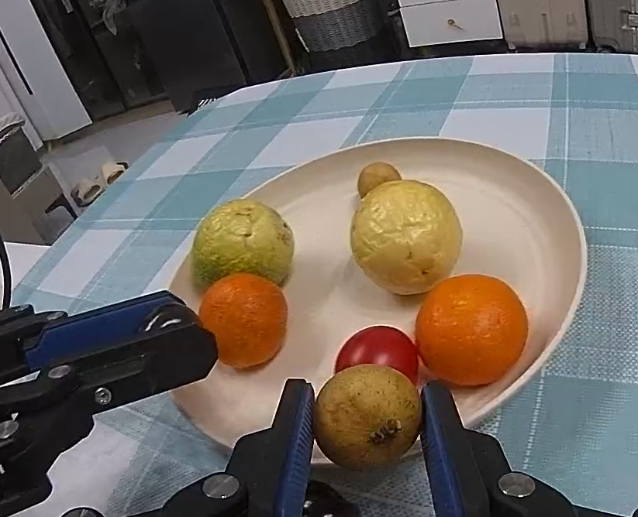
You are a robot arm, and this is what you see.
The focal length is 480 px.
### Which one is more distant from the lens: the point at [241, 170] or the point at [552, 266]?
point at [241, 170]

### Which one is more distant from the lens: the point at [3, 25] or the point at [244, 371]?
point at [3, 25]

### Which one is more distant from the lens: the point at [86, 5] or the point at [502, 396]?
point at [86, 5]

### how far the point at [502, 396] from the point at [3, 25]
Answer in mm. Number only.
3387

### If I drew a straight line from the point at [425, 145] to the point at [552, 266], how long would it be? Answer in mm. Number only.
110

